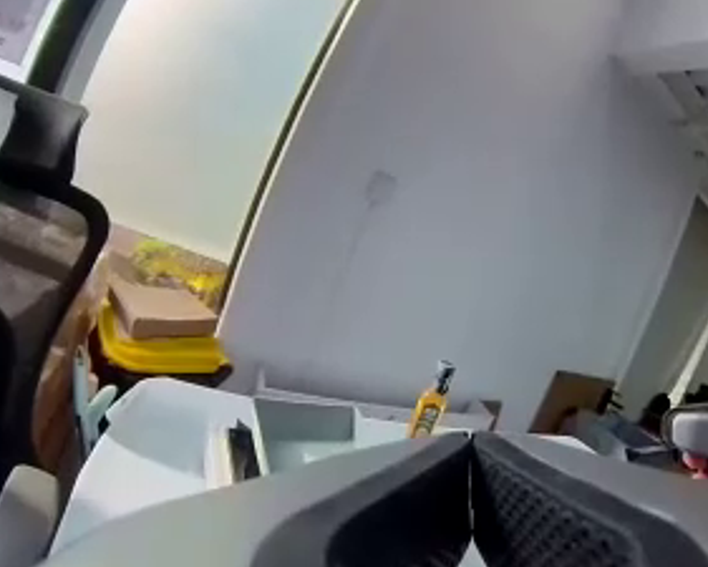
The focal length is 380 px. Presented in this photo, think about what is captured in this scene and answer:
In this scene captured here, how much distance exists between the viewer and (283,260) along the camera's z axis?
1360mm

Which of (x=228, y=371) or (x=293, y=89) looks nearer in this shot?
(x=228, y=371)

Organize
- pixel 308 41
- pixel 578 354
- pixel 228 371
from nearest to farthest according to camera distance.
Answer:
pixel 228 371 < pixel 308 41 < pixel 578 354

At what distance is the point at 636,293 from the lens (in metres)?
1.92

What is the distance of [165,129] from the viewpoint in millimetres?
1426

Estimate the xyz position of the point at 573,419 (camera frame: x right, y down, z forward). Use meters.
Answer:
(1.291, 0.875, 2.007)

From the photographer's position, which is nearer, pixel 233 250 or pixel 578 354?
pixel 233 250

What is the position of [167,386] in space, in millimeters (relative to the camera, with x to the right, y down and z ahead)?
(-343, 186, 696)

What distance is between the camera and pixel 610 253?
1.76 m

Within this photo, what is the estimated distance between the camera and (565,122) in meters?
1.46

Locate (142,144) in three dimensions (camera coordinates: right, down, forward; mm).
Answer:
(-842, -512, 1424)

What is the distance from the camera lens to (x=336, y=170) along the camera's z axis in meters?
1.31

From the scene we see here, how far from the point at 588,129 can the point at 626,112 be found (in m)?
0.33

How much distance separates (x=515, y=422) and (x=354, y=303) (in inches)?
46.91

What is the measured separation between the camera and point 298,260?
137.4 centimetres

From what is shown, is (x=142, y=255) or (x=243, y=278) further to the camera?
(x=142, y=255)

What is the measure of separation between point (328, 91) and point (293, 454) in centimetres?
113.6

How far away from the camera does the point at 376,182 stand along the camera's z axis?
4.457ft

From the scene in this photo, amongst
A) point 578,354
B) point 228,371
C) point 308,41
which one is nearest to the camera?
point 228,371

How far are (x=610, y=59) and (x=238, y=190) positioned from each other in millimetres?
1880

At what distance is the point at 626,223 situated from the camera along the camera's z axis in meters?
1.74

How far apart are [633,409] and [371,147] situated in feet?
10.56

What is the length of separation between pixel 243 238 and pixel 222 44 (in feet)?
2.51
